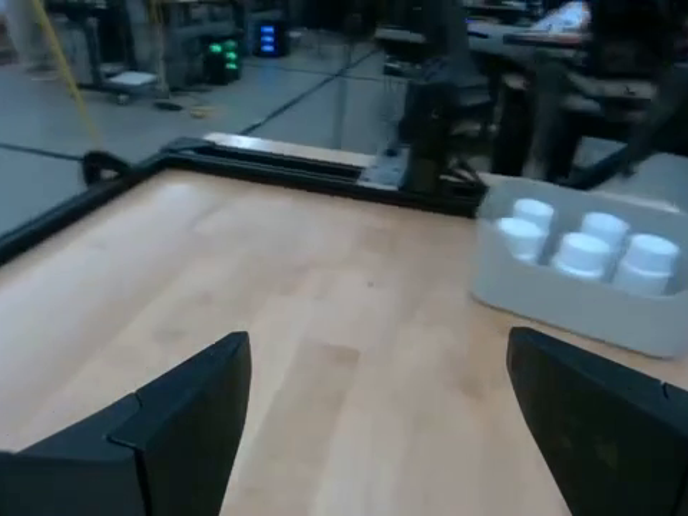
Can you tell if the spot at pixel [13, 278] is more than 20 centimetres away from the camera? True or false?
true
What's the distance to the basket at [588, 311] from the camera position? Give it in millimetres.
approx. 382 millimetres
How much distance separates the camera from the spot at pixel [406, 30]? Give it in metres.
approx. 1.060 metres
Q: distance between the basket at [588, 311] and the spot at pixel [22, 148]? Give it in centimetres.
approx. 347.7 centimetres
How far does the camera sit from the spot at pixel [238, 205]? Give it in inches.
approx. 22.5 inches
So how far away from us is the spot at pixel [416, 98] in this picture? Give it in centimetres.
approx. 54.9 centimetres
